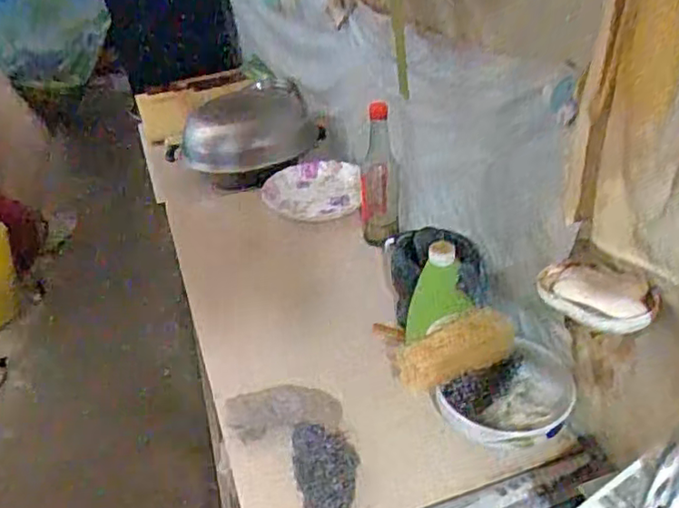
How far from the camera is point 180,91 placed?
182.5 cm

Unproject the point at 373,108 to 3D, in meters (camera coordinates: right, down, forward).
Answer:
(0.052, -0.223, 0.981)

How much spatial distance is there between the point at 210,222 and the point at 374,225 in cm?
37.8

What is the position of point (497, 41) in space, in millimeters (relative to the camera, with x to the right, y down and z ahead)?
(167, -225, 678)

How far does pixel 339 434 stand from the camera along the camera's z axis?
747 mm

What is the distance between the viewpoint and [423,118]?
91.7 centimetres

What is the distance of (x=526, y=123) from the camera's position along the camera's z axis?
0.69 meters

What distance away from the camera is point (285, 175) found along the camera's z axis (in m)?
1.25

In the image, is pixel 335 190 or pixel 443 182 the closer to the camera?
pixel 443 182

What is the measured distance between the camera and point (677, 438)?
0.32 meters

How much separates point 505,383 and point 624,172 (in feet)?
1.30

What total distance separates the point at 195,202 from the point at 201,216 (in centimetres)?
3.0

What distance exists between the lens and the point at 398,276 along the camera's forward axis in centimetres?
90.0

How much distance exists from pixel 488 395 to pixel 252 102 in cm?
88.8

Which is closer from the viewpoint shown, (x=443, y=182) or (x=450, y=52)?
(x=450, y=52)

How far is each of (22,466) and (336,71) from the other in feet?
4.53

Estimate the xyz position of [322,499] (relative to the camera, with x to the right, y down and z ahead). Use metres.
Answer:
(-0.018, 0.267, 0.699)

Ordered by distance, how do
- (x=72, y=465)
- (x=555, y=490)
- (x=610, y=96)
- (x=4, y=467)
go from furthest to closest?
(x=4, y=467) → (x=72, y=465) → (x=555, y=490) → (x=610, y=96)

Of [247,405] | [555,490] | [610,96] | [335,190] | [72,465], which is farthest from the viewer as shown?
[72,465]

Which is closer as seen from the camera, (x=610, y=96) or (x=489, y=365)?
(x=610, y=96)

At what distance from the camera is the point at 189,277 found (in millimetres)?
1360

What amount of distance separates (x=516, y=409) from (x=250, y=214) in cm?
66.7

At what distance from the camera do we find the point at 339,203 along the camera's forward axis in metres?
1.19
